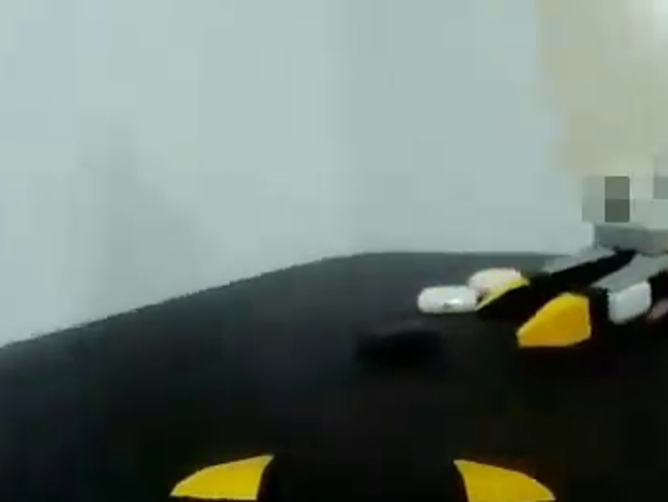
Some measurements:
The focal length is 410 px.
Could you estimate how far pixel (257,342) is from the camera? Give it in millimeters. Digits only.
363

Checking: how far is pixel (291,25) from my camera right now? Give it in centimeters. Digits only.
81.7

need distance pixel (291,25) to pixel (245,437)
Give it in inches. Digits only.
34.4

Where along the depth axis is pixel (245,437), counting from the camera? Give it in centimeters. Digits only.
18.7

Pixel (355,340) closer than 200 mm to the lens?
no

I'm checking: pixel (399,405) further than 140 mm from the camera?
yes

